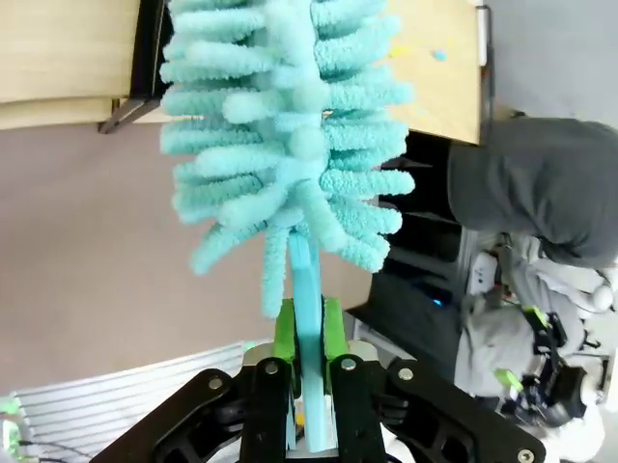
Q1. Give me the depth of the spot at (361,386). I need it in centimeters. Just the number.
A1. 9.6

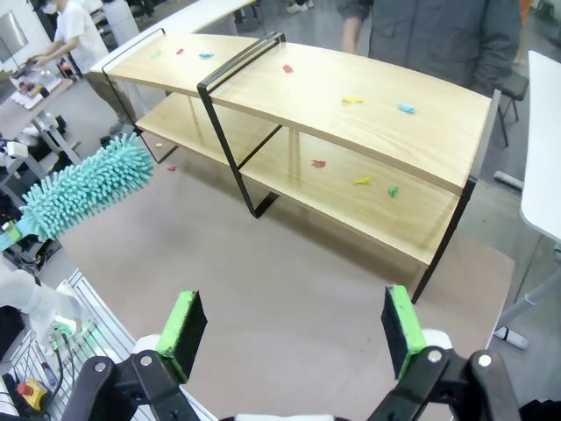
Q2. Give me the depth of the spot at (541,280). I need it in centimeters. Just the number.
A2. 113.5

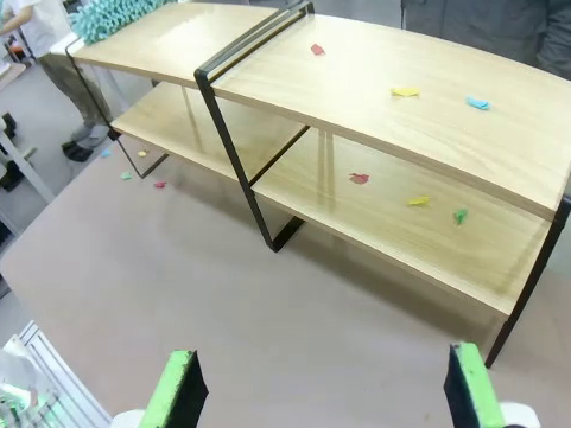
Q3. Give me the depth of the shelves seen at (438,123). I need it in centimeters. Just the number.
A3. 37.4

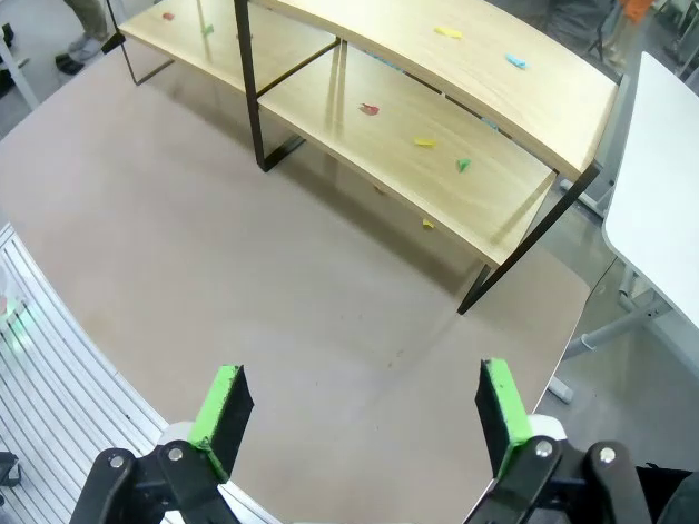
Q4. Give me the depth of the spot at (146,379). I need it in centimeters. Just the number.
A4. 50.2

